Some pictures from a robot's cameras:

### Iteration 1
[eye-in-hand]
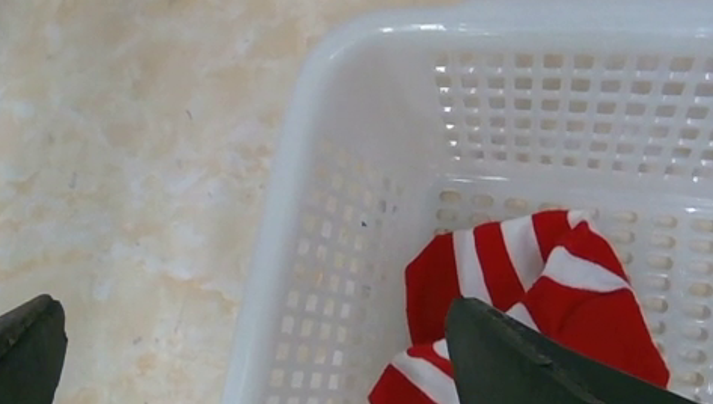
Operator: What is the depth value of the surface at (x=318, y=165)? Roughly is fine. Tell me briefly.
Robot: 26 cm from the camera.
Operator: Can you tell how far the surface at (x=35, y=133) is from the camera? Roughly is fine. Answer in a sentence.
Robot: The depth is 42 cm.
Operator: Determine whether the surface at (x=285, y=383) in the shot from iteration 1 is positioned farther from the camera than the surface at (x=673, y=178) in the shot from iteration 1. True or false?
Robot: False
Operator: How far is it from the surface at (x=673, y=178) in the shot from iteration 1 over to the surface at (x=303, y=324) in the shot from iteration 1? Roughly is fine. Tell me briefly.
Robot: Around 17 cm.

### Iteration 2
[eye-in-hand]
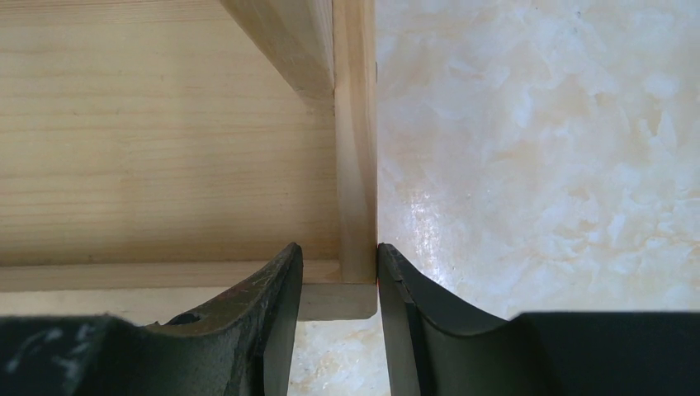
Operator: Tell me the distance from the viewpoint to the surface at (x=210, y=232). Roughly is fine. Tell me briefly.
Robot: Close to 19 cm.
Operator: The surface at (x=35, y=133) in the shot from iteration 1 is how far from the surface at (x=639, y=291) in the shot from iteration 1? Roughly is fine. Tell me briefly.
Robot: 38 cm or so.
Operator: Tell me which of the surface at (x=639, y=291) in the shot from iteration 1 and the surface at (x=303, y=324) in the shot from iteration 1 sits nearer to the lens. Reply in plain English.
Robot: Should be the surface at (x=303, y=324) in the shot from iteration 1.
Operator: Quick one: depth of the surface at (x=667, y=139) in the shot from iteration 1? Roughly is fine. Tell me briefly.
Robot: Looks like 28 cm.
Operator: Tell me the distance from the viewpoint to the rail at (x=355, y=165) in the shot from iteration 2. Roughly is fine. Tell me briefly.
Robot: 14 cm from the camera.
